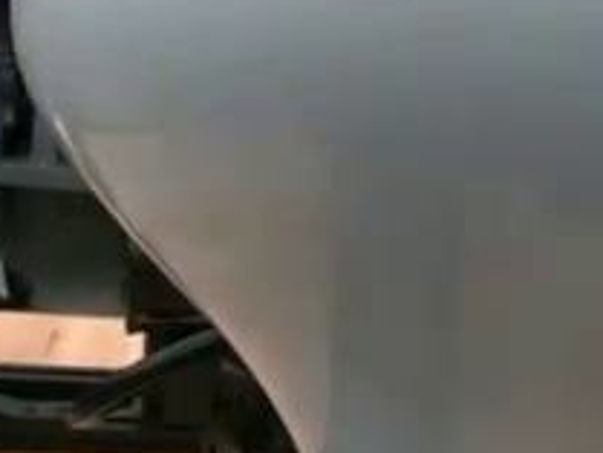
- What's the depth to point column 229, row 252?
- Approximately 2.7 inches.
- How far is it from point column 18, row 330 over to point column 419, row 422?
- Around 26.4 inches.
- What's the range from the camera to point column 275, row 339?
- Its depth is about 2.8 inches.
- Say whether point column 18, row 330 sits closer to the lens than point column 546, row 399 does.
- No.
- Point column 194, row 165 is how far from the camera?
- It's roughly 2.5 inches from the lens.
